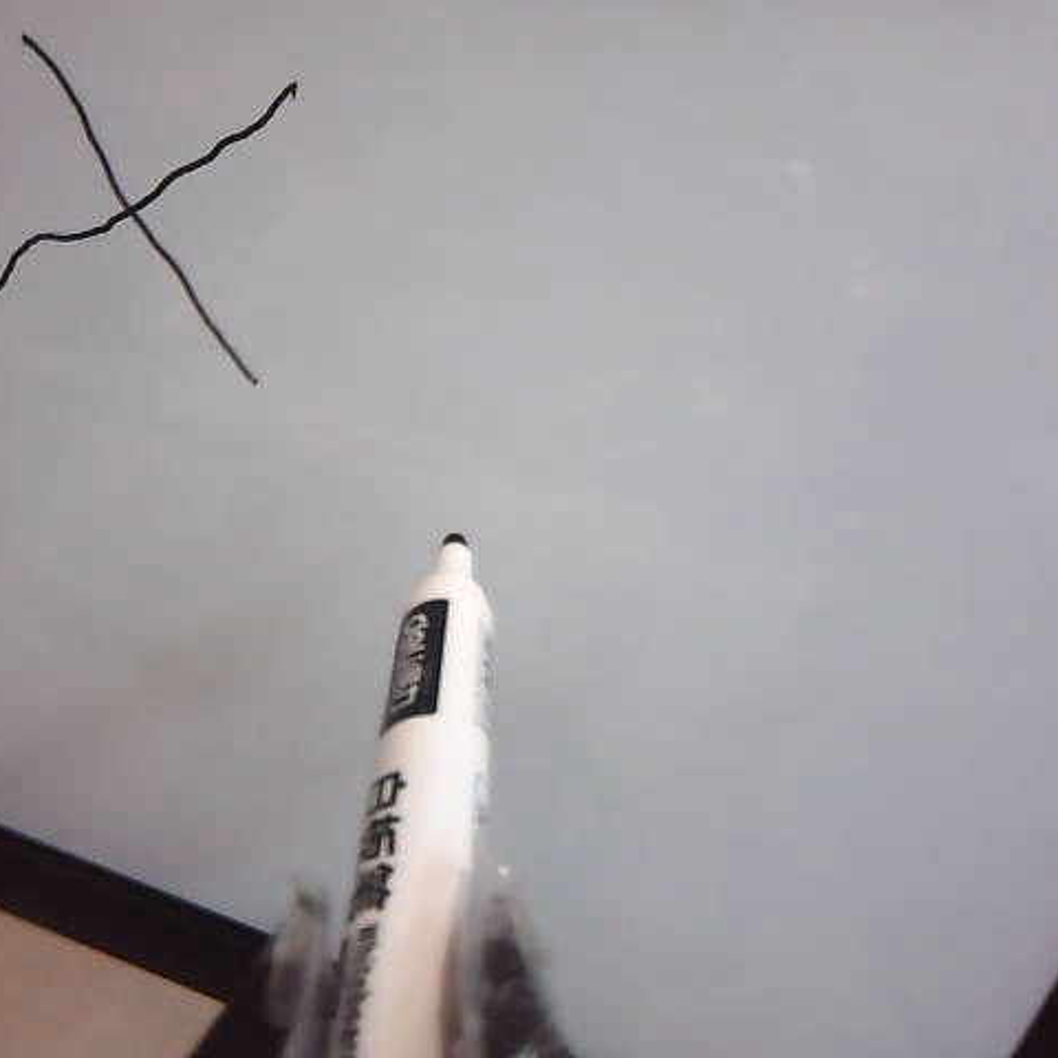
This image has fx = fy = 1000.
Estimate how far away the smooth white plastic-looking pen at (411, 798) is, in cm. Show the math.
Real span ≈ 1.4 cm
Opposite edges: (368, 791), (483, 810)
Apparent span = √((483 - 368)² + (810 - 791)²) = 117 px
Distance from the camera = focal length × real span / apparent span = 1000 × 1.4 / 117 = 12.0 cm
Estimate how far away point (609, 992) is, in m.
0.377
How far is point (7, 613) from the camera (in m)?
0.397
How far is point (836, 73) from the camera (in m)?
0.272
